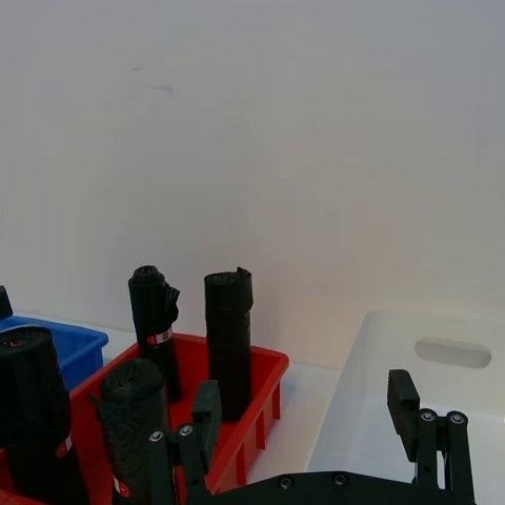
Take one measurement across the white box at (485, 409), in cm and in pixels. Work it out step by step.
Physical span ≈ 14.7 cm
Endpoints: (473, 472), (502, 322)
Span in the image = sqrt((502 - 473)^2 + (472 - 322)^2) = 153 px
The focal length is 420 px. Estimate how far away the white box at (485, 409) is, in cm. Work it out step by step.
Depth = focal length * physical span / span in the image = 420 * 14.7 / 153 = 40.4 cm
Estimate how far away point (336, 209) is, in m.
0.474
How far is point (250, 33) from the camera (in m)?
0.441
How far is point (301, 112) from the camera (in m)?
0.451
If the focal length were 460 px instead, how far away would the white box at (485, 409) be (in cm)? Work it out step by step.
Depth = focal length * physical span / span in the image = 460 * 14.7 / 153 = 44.2 cm
